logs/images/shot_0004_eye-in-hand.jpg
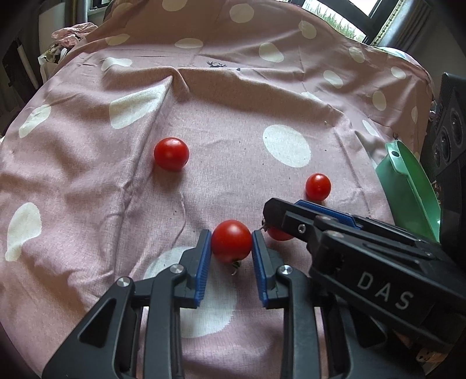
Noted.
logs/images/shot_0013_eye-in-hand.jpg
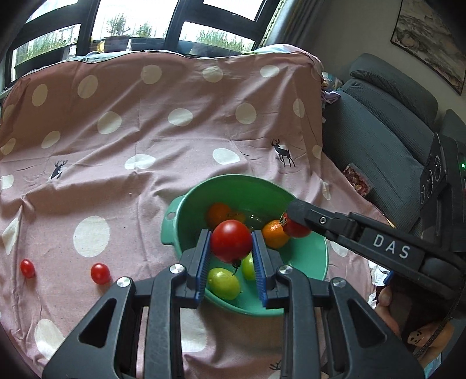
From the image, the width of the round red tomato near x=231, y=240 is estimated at 1.1 in.
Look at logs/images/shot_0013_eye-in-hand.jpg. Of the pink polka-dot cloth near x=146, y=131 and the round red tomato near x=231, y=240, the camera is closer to the round red tomato.
